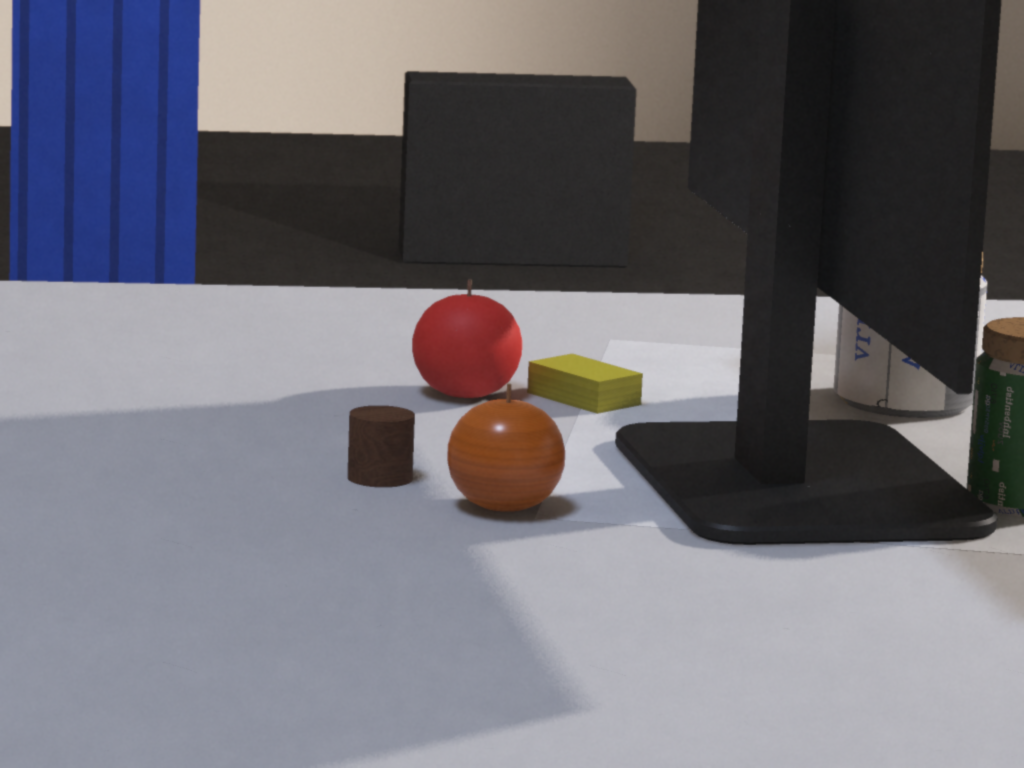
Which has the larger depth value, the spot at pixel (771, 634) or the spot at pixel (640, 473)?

The spot at pixel (640, 473) is further away.

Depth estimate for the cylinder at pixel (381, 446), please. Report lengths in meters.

That's 1.95 meters.

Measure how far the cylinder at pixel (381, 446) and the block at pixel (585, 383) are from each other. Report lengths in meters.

That's roughly 0.22 meters.

